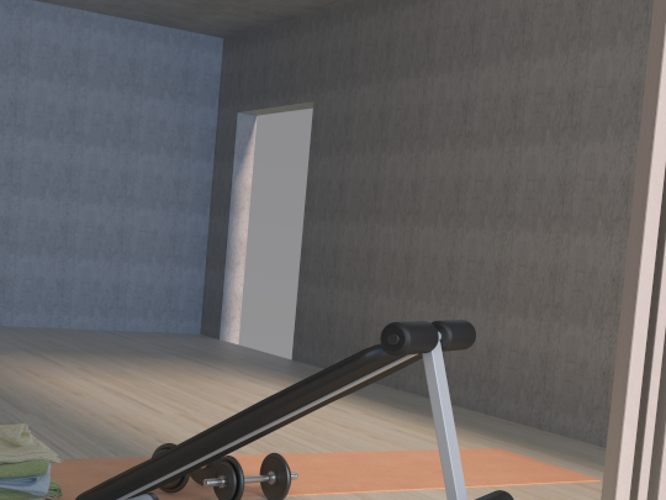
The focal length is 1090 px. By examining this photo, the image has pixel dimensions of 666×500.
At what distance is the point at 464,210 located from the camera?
691 centimetres

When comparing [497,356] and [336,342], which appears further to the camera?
[336,342]

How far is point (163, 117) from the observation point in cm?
1017

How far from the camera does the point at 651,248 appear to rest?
1179mm

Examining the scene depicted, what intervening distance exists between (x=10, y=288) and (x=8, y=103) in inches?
61.5

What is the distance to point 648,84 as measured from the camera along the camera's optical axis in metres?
1.23

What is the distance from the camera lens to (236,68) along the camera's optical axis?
10121mm

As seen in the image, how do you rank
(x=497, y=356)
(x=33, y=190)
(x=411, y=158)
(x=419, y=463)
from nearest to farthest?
1. (x=419, y=463)
2. (x=497, y=356)
3. (x=411, y=158)
4. (x=33, y=190)

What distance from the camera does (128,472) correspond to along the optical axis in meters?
3.08

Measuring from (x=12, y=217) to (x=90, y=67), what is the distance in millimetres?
1482

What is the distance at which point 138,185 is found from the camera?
10075 mm

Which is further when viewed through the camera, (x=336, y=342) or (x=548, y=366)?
(x=336, y=342)

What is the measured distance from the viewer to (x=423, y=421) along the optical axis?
238 inches

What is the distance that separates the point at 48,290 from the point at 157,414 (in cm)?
448

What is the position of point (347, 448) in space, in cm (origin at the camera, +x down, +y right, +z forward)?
(92, 7, 501)

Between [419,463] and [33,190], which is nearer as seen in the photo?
[419,463]

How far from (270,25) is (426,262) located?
129 inches

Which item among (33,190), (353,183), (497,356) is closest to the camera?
(497,356)

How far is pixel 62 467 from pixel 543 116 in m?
3.50

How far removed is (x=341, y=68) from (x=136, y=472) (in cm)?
576

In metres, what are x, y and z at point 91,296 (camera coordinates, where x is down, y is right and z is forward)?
(0.42, -2.15, 9.90)

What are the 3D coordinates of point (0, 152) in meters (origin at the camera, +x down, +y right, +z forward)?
(-0.81, -2.79, 9.48)

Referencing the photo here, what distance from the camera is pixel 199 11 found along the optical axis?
9.32 meters
